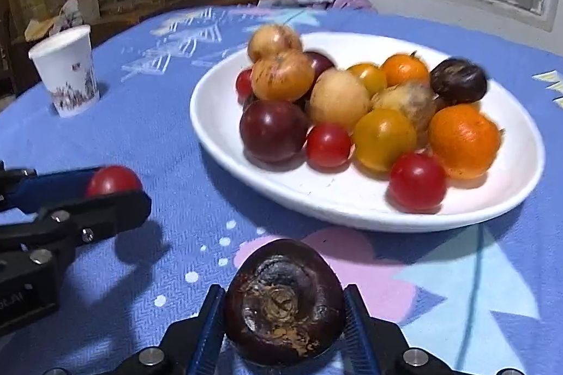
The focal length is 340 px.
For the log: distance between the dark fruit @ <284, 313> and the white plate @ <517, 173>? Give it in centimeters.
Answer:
17.3
